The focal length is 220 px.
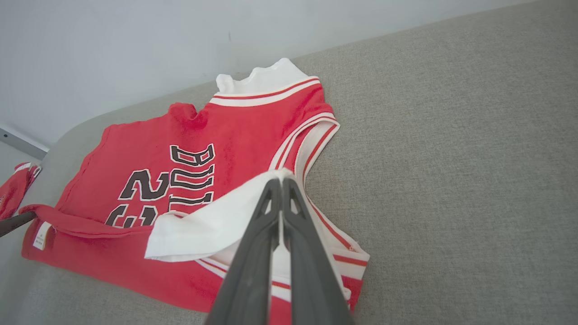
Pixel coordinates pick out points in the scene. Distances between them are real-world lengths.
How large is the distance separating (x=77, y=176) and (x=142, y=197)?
0.606 ft

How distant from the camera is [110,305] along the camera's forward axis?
0.209 metres

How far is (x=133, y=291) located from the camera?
0.677 feet

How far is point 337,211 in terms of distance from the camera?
0.593ft

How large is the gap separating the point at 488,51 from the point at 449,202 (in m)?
0.189

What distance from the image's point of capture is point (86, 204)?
293mm

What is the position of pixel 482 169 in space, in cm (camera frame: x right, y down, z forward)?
(14.8, 0.6, 16.4)

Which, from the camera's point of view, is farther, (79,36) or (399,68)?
(79,36)

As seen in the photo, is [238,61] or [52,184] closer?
[52,184]

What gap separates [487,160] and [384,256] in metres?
0.109

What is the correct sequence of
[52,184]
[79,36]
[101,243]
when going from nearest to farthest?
[101,243]
[52,184]
[79,36]

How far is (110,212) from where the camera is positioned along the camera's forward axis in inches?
10.43

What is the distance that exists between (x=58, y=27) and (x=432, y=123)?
0.780 meters

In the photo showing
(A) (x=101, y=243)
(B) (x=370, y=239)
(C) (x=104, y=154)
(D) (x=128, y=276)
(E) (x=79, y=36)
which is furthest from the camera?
(E) (x=79, y=36)

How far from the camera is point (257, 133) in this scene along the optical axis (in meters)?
0.248

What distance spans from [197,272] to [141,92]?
64.5cm

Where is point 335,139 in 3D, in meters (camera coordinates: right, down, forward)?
(0.047, -0.022, 0.219)

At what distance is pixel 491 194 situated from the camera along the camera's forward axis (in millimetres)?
153

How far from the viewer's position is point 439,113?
0.657ft

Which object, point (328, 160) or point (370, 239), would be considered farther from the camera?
point (328, 160)

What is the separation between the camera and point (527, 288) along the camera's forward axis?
12.3cm

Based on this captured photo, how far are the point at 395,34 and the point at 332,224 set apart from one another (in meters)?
0.278

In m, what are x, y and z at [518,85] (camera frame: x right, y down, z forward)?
(0.212, -0.070, 0.193)
